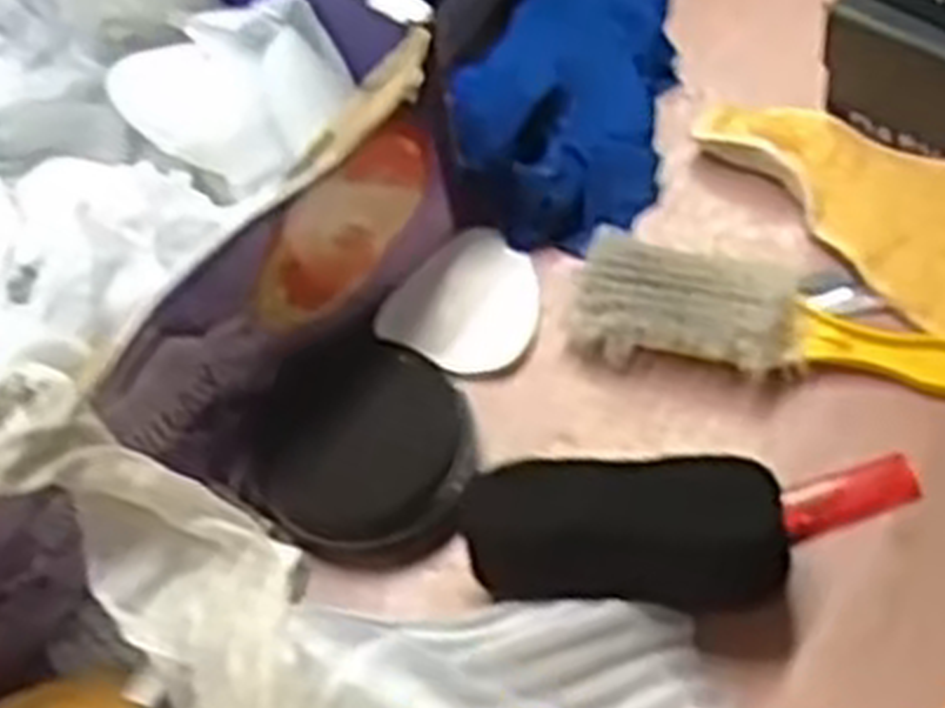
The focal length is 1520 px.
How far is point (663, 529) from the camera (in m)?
0.59
